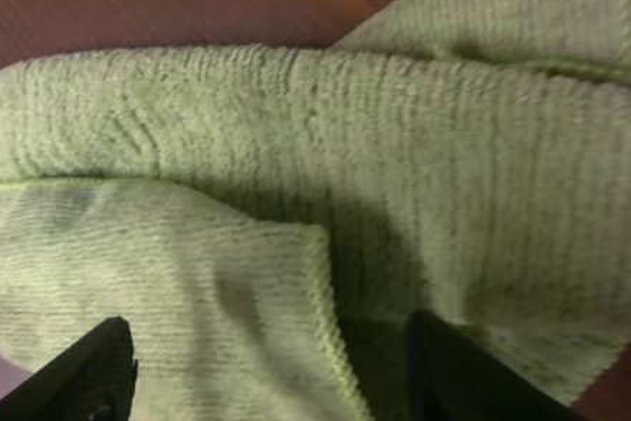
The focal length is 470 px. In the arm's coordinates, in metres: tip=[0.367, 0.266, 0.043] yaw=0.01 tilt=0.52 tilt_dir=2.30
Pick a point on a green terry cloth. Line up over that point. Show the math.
Green terry cloth: at (252, 196)
Spot straight below the gripper: (288, 317)
Error right in the picture ≈ -0.016 m
Error up in the picture ≈ 0.028 m
Picture right, in the arm's axes = (cos(yaw), sin(yaw)) = (cos(0.01), sin(0.01)) = (1.000, 0.010)
Picture up, in the arm's axes = (-sin(yaw), cos(yaw)) = (-0.010, 1.000)
Move = error right × picture right + error up × picture up = -0.016 × (1.000, 0.010) + 0.028 × (-0.010, 1.000) = (-0.016, 0.028) m
Goal = tip + move = (0.367, 0.266) + (-0.016, 0.028) = (0.351, 0.294) m
Length of the move = √((-0.016)² + 0.028²) = 0.032 m
Lined up before the move (within 0.02 m)? 0.032 ≥ 0.02, so no
